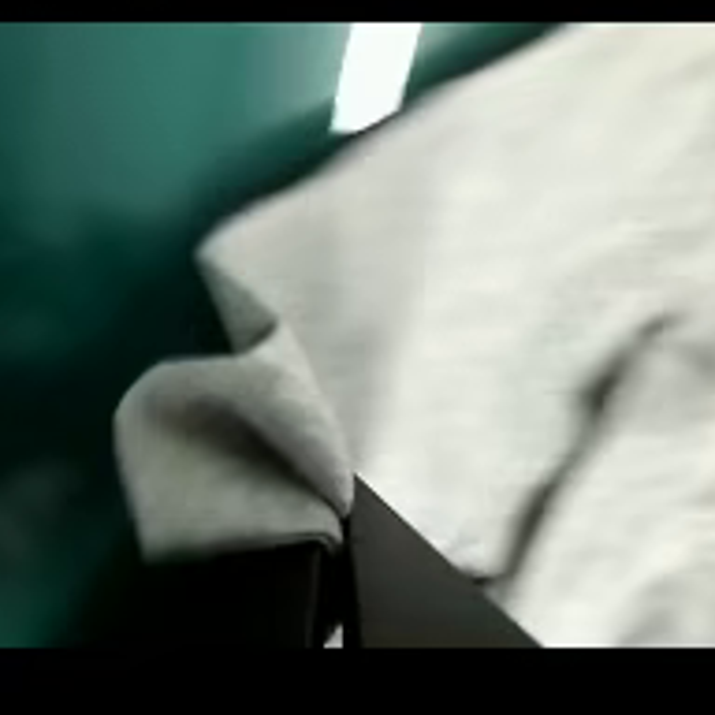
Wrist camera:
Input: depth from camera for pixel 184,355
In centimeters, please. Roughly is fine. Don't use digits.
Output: Sixteen centimetres.
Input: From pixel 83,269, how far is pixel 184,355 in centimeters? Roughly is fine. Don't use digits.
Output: Three centimetres.
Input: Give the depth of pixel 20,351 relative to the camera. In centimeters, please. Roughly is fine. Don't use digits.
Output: Fourteen centimetres.
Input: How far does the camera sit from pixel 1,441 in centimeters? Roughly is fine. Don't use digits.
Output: Fifteen centimetres.
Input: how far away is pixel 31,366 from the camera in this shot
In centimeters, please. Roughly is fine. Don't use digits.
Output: Fourteen centimetres.
